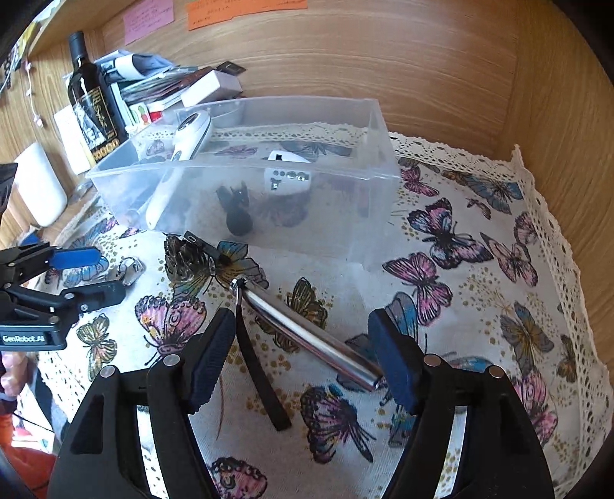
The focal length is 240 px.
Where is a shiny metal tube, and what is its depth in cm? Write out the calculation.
Location: (307, 330)
Opposite edges: (298, 345), (313, 323)
Size in pixels = sqrt((313 - 298)^2 + (345 - 323)^2) = 27 px
Real size ≈ 1.4 cm
Depth = focal length * real size / size in pixels = 240 * 1.4 / 27 = 12.4 cm
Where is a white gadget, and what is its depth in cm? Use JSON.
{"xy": [286, 173], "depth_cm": 11.5}
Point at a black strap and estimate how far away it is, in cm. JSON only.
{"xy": [257, 369], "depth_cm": 11.8}
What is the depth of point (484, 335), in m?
0.108
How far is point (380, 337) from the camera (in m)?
0.093
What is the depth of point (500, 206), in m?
0.198
